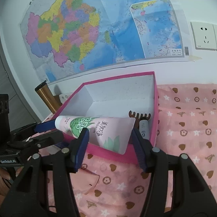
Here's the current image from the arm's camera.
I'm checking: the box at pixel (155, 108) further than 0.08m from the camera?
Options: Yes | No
Yes

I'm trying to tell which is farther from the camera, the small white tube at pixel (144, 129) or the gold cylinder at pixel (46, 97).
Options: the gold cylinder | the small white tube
the gold cylinder

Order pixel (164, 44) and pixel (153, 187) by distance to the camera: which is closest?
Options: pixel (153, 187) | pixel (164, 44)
pixel (153, 187)

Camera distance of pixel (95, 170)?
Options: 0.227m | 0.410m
0.227m

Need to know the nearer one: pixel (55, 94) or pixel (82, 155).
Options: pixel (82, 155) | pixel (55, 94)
pixel (82, 155)

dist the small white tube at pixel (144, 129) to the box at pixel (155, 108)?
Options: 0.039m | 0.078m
0.078m

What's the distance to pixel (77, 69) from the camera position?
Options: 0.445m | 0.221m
0.445m

